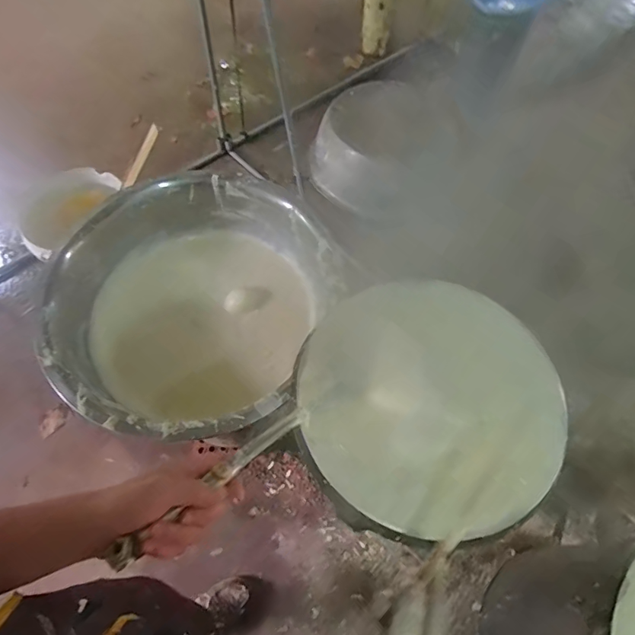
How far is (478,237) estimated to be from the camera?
7.430ft

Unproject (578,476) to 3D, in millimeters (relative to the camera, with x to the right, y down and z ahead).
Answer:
(605, 368, 1005)

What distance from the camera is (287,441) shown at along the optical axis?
4.618ft

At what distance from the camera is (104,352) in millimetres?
868

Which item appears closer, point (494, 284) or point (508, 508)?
point (508, 508)

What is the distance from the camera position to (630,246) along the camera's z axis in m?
2.067

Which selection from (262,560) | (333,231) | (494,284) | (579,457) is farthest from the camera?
(494,284)

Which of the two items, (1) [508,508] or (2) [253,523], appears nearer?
(1) [508,508]

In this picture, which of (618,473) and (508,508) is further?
(618,473)

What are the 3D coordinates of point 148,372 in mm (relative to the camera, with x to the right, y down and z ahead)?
(-334, 109, 855)

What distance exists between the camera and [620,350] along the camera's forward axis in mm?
2066

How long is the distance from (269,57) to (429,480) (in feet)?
6.969

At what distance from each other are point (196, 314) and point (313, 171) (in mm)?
1070

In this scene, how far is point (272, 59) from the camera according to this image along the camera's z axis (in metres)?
2.122

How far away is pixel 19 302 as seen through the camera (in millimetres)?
1692

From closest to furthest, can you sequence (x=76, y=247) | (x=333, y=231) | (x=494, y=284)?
(x=76, y=247)
(x=333, y=231)
(x=494, y=284)

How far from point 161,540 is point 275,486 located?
104.1 cm

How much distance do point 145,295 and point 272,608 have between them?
3.033 feet

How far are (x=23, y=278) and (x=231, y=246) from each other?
3.562 ft

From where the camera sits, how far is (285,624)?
3.894 ft

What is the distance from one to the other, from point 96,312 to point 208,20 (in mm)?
1400

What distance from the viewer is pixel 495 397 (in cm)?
63.8

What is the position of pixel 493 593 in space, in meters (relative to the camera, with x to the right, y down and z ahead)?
(0.377, 0.593, 0.931)
